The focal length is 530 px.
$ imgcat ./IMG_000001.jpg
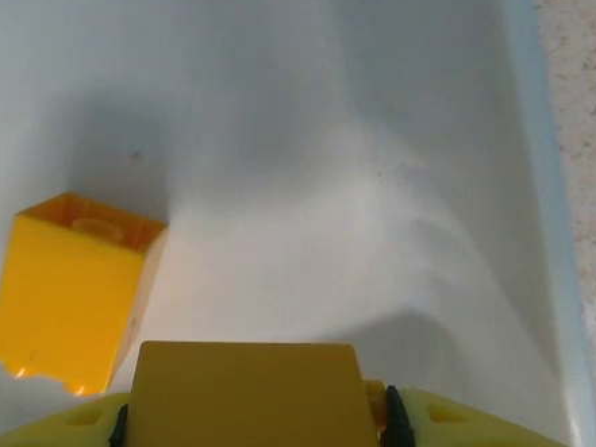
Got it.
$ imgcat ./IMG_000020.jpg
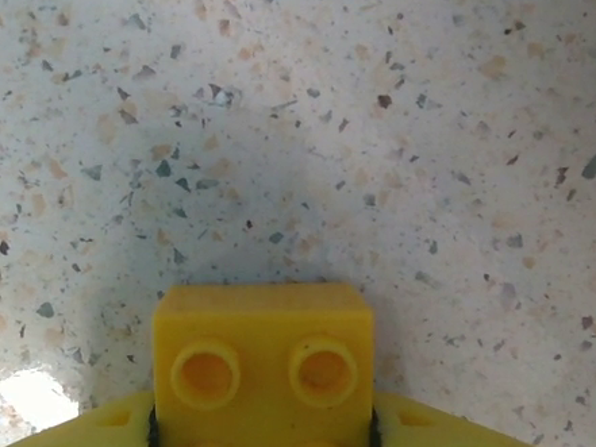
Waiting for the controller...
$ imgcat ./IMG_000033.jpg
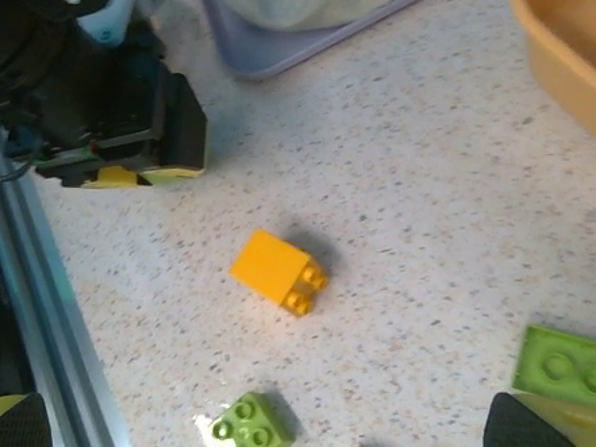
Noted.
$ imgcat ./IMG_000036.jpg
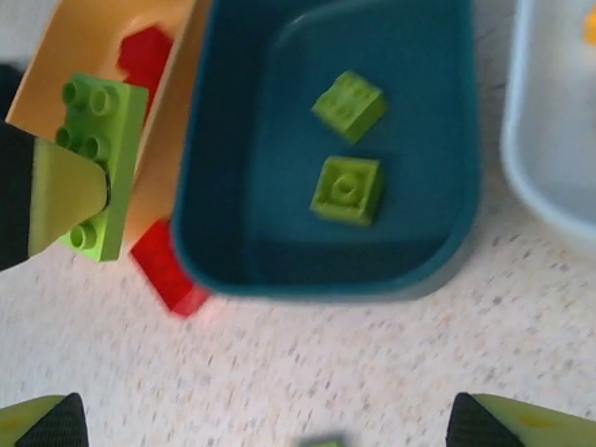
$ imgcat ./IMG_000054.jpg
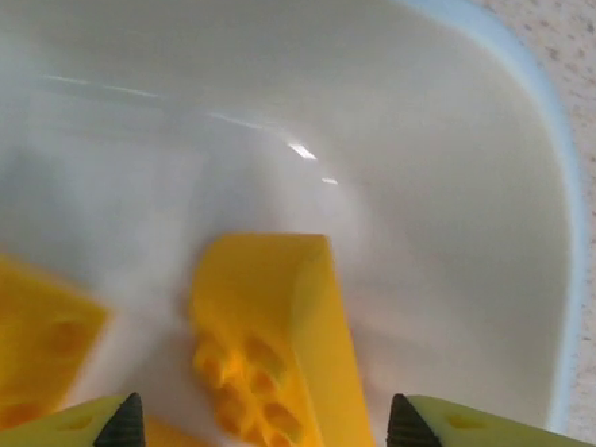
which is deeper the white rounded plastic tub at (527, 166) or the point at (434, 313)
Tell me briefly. The point at (434, 313) is the farther one.
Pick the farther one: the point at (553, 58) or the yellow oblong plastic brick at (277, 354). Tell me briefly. Farther: the point at (553, 58)
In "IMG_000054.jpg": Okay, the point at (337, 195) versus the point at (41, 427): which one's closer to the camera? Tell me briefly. The point at (41, 427), by the look of it.
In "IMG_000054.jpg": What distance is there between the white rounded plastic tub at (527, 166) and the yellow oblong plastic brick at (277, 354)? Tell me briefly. Close to 6.3 centimetres.
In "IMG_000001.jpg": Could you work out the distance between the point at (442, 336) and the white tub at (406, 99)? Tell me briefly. Estimated: 7.1 centimetres.
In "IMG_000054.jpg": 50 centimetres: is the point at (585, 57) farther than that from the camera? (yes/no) no
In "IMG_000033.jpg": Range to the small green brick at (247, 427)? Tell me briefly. About 27.0 centimetres.
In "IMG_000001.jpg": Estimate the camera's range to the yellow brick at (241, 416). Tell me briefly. The depth is 7.7 centimetres.
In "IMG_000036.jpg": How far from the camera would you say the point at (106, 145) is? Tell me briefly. That's 17.6 centimetres.
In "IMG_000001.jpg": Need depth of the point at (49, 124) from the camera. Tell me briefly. 14.2 centimetres from the camera.
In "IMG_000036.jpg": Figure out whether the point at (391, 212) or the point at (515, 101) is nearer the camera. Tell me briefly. That would be the point at (515, 101).
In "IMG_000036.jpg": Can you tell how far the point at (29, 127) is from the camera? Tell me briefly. Close to 42.3 centimetres.
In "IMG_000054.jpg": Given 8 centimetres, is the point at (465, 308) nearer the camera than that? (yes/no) no
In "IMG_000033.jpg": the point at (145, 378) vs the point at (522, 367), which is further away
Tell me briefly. The point at (145, 378).
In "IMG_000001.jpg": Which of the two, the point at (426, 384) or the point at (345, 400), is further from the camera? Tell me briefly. I think the point at (426, 384).
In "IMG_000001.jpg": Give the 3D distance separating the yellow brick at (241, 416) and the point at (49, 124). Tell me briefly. That's roughly 10.5 centimetres.
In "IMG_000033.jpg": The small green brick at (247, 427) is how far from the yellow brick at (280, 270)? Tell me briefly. I get 8.3 centimetres.
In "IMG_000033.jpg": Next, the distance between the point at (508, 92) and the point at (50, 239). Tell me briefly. Around 33.4 centimetres.
